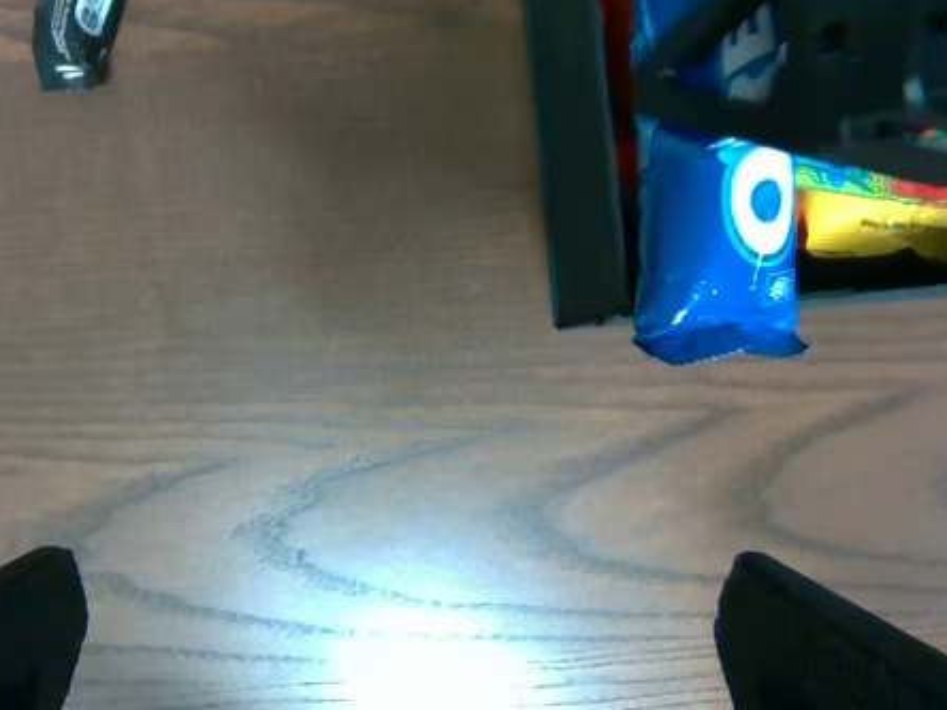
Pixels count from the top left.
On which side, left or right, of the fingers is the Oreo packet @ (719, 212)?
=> right
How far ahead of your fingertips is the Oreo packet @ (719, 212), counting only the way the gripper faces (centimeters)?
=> 12.1
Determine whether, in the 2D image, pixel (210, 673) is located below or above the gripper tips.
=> below
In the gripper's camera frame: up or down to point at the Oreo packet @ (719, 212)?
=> up
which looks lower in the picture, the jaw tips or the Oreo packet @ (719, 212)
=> the jaw tips
